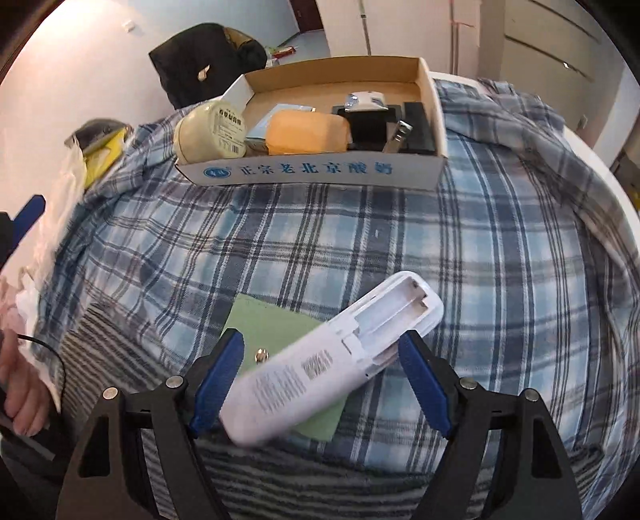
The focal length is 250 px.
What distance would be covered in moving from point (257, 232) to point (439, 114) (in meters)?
0.174

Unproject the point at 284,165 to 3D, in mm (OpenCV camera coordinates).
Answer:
(-27, -78, 178)

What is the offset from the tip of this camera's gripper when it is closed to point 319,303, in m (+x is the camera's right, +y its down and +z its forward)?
(-0.001, -0.013, 0.027)

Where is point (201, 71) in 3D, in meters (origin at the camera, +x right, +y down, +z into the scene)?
(-0.655, -1.086, 0.923)

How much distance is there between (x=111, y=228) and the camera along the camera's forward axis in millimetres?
258

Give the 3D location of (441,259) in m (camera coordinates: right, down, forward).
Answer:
(0.081, -0.005, 0.149)

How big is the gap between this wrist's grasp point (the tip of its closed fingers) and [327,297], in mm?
33

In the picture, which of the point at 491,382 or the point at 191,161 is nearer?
the point at 491,382

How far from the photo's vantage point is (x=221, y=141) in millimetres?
184

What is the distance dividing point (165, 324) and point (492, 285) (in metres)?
0.246

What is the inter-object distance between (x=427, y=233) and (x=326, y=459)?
161mm

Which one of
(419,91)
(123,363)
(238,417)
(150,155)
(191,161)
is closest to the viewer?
(238,417)

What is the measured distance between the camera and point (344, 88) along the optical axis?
24.3 cm

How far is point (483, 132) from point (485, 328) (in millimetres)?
181

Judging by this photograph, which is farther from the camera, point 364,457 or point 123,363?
point 123,363

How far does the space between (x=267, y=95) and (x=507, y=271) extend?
342 millimetres

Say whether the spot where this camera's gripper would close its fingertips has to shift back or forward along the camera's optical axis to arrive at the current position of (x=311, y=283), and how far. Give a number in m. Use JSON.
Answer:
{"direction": "forward", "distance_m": 0.034}

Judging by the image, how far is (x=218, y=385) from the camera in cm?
8.2

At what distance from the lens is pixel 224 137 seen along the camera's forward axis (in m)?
0.187

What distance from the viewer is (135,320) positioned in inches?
7.12

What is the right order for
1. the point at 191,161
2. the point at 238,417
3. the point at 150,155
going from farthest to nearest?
the point at 150,155
the point at 191,161
the point at 238,417

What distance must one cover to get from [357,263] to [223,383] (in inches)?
4.34

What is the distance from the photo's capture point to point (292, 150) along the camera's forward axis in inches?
6.47

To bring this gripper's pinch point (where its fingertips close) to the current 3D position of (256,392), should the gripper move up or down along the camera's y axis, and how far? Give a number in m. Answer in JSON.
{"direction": "down", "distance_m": 0.030}

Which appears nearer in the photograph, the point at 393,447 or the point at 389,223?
the point at 393,447

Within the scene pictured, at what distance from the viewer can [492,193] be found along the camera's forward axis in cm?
15.9

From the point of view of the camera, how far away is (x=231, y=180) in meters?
0.211
